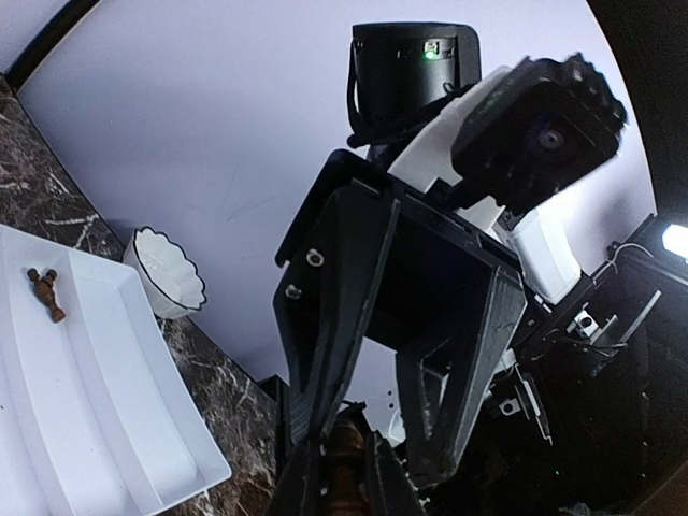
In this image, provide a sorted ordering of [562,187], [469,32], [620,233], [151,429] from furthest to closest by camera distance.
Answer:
[620,233], [151,429], [469,32], [562,187]

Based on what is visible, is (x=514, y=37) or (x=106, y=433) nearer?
(x=106, y=433)

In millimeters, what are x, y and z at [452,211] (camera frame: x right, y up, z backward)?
(49, 20, -149)

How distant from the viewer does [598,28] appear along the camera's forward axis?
50.3 cm

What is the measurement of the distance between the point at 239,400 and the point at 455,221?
0.45 m

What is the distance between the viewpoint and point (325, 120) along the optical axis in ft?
1.76

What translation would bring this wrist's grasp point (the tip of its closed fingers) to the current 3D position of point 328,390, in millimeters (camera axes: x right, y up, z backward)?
(-4, 19, -1)

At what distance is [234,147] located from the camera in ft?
1.74

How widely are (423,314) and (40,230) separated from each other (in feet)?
1.34

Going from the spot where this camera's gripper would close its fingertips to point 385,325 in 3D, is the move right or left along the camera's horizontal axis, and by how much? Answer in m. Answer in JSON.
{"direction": "right", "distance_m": 0.021}

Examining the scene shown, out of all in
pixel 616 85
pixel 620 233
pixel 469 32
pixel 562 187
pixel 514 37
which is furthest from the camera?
pixel 620 233

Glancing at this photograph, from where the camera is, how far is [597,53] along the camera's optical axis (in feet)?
1.70

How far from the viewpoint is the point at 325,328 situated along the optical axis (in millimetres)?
107

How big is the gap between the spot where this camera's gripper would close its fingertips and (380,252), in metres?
0.06

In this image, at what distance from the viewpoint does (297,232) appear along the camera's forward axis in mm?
159

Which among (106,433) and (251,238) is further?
(251,238)

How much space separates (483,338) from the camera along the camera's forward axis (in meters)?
0.12

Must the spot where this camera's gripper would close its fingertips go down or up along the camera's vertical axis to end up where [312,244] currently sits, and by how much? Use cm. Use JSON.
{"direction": "up", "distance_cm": 5.9}

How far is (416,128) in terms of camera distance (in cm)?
17.9

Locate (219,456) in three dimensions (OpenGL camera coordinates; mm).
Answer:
(-114, -195, -319)

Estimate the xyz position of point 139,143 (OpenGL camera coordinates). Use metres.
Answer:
(-0.306, 0.182, -0.504)

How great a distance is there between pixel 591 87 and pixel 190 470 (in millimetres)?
410

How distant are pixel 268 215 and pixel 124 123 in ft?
0.93

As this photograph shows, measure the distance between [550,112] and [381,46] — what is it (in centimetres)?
11.0

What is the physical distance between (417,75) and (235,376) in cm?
48.9

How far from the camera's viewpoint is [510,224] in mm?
254

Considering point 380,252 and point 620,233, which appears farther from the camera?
point 620,233
